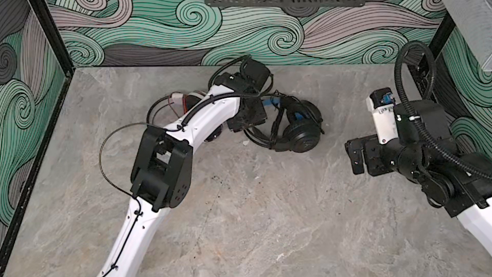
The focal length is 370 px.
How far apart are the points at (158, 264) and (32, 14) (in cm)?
77.8
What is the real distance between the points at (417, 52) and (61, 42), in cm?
117.4
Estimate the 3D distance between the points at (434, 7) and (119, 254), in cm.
108.2
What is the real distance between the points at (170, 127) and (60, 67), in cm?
76.1
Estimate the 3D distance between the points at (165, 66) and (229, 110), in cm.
56.4
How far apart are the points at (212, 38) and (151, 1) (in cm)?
22.3
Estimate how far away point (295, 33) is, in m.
1.205
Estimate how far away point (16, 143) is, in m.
0.989
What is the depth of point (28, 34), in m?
1.058
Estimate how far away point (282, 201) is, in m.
0.945
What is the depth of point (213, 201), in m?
0.942
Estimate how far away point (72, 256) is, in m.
0.856
